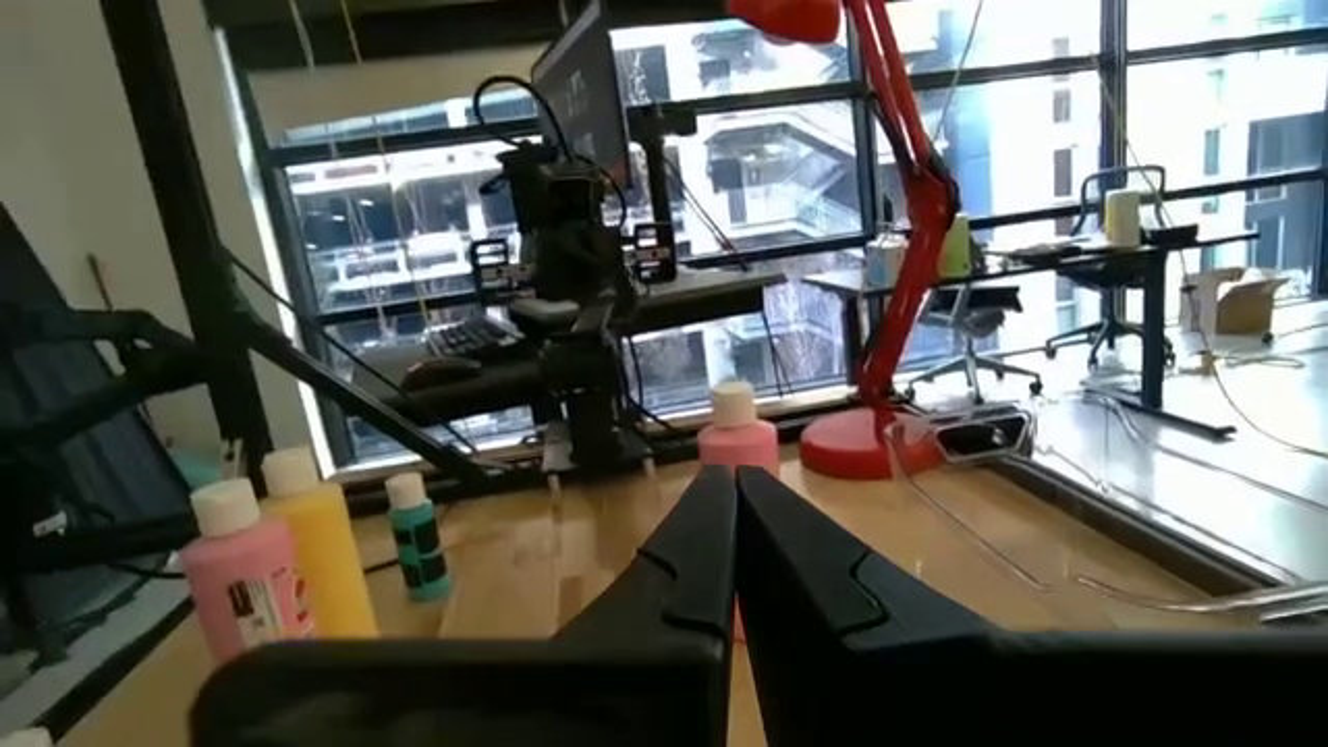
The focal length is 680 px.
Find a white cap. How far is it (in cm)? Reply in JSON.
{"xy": [223, 501], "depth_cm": 34.3}
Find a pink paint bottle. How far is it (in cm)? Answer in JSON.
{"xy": [245, 588], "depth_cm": 34.3}
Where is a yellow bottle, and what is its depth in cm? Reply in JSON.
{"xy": [306, 499], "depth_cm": 39.6}
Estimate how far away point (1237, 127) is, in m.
3.82
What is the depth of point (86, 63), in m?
2.87
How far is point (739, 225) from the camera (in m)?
3.68
